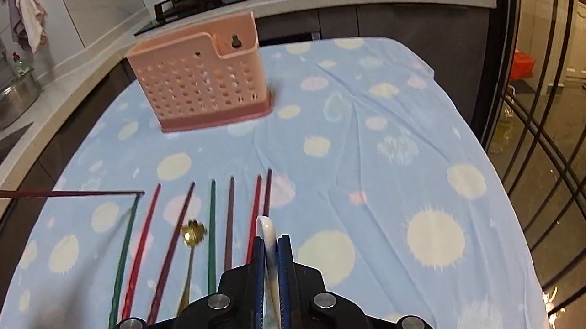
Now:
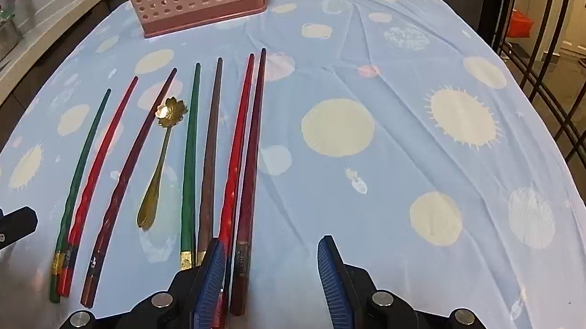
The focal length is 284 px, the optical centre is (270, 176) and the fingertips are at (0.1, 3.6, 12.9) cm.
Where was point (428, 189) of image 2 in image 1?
[390, 312]
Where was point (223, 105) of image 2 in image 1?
[236, 230]
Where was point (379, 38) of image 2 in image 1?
[372, 153]
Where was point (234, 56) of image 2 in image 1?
[244, 174]
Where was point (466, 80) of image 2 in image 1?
[446, 195]
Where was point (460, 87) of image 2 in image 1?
[439, 205]
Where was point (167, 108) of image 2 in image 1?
[190, 230]
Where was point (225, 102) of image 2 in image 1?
[237, 227]
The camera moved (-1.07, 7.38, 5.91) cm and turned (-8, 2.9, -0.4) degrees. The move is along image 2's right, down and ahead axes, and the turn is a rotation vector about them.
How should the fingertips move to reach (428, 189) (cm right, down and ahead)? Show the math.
Match in image 1: (390, 312)
Lens distortion: too large to triangulate
Estimated depth ≈ 15.4 cm
Right of the camera ≈ 9.6 cm
Down from the camera ≈ 0.8 cm
From the fingertips = (right, down, depth) - fingertips = (9.6, 0.8, 15.4) - (0.1, 3.6, 12.9) = (9.5, -2.8, 2.5) cm
Would the fingertips close on that exact spot? no
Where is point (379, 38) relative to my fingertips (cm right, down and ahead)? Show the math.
Match in image 1: (372, 153)
Lens distortion: too large to triangulate
Estimated depth ≈ 25.5 cm
Right of the camera ≈ 11.3 cm
Down from the camera ≈ -14.4 cm
From the fingertips = (right, down, depth) - fingertips = (11.3, -14.4, 25.5) - (0.1, 3.6, 12.9) = (11.2, -18.0, 12.6) cm
Would the fingertips close on that exact spot? no
